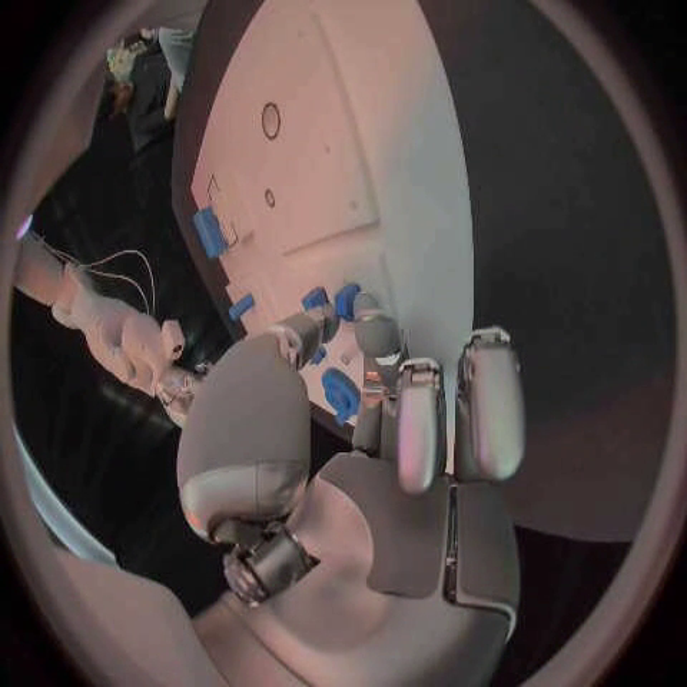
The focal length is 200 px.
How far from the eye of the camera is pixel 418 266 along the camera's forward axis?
10.5 centimetres

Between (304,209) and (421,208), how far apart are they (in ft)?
0.262

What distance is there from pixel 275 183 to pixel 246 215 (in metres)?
0.069

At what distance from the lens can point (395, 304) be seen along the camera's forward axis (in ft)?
0.420

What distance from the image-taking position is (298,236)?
141 millimetres

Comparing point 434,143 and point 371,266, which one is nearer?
point 434,143

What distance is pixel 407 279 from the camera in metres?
0.113

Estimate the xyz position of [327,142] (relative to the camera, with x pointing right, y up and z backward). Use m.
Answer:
(-0.011, 0.092, -0.088)

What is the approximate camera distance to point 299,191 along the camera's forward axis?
0.380ft

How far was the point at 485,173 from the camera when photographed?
0.201ft

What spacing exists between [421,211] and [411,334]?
67 mm

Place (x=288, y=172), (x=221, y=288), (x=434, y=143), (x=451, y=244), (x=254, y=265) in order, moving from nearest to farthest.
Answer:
(x=434, y=143) → (x=451, y=244) → (x=288, y=172) → (x=254, y=265) → (x=221, y=288)

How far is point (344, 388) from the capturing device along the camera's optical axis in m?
0.219

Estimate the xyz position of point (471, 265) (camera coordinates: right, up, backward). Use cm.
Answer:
(6.6, 3.3, -8.6)

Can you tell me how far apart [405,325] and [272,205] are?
0.432 ft

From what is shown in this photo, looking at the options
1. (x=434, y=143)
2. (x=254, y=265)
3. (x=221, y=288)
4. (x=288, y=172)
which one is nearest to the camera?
(x=434, y=143)

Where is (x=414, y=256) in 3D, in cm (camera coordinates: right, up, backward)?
(3.9, 4.0, -10.3)

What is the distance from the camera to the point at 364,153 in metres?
0.086

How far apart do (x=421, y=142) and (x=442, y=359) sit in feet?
0.355

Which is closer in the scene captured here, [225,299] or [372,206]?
[372,206]

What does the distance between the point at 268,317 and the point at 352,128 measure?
0.742 feet

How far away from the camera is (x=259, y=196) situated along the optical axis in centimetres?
14.3
